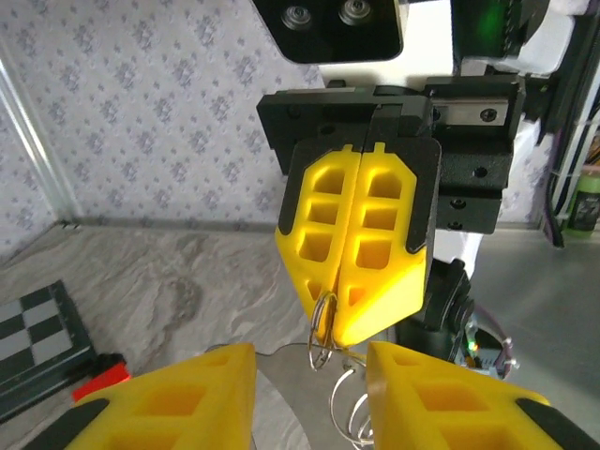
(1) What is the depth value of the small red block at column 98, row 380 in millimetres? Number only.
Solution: 431
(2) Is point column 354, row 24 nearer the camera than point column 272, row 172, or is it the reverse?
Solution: point column 354, row 24
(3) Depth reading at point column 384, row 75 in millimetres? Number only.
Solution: 154
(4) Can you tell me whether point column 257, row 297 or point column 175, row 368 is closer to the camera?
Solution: point column 175, row 368
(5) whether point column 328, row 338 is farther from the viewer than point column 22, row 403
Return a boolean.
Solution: False
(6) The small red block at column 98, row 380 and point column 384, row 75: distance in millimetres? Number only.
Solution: 463
